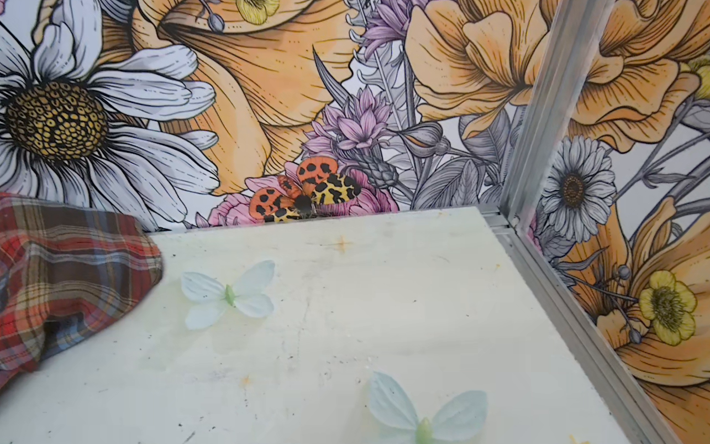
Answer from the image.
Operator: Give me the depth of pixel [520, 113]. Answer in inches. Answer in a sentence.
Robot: The estimated depth of pixel [520, 113] from the camera is 19.7 in.
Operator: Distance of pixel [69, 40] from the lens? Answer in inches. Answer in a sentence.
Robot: Relative to the camera, pixel [69, 40] sits at a depth of 15.1 in.
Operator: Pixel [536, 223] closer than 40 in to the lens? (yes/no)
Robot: Yes
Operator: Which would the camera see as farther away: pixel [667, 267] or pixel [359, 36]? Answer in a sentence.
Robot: Looking at pixel [667, 267] and pixel [359, 36], the one further back is pixel [359, 36].
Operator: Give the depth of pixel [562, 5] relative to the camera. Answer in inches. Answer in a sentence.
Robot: Judging by eye, pixel [562, 5] is 16.8 in from the camera.
